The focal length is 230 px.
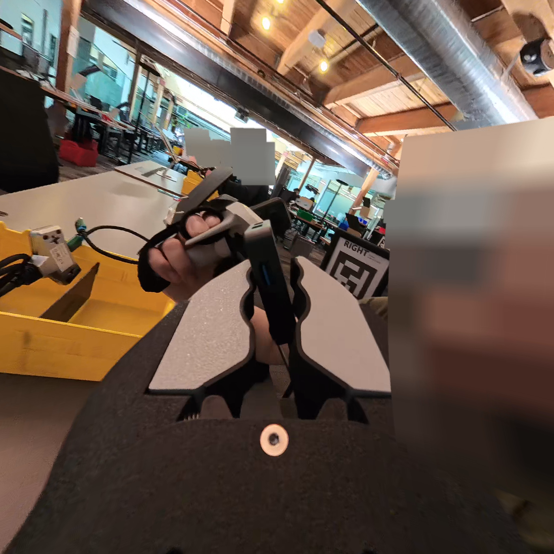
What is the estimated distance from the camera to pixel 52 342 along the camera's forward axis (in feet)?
0.908

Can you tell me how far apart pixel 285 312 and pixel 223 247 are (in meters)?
0.152

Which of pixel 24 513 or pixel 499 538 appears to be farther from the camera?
pixel 24 513

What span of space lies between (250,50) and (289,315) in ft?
20.510

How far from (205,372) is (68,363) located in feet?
1.145

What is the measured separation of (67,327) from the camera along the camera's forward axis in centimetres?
27.0

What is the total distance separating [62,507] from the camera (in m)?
0.043

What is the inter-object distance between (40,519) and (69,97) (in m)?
4.570

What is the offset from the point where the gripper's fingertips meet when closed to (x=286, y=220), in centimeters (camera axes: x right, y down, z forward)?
(1.4, -6.8, 16.8)

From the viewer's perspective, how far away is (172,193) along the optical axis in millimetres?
1713

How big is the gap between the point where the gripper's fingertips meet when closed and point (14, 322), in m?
0.310

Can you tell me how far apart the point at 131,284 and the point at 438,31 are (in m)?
2.932

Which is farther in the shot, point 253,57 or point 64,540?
point 253,57

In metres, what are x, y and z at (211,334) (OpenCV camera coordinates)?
(-0.022, 0.020, 0.079)

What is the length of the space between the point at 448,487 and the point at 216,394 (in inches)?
2.15

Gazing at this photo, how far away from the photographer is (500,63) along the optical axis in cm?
211.1

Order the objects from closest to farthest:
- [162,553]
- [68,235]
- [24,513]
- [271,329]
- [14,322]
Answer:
[162,553] → [271,329] → [24,513] → [14,322] → [68,235]

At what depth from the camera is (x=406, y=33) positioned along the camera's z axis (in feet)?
6.429

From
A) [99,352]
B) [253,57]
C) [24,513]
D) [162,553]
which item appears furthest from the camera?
[253,57]

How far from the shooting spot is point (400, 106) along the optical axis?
4682mm

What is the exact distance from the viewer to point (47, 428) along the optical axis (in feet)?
0.856

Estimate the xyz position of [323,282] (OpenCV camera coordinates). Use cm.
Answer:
(2.1, 0.3, 10.6)

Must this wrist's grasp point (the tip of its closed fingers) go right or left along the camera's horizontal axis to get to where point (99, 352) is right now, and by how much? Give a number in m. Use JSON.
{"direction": "left", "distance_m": 0.226}

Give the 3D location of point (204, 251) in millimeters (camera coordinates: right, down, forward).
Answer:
(-73, -26, 234)

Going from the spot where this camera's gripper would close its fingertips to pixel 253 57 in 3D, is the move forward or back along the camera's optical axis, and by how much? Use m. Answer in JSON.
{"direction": "forward", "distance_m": 4.520}

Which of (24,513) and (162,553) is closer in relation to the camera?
(162,553)

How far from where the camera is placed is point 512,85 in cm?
226.2
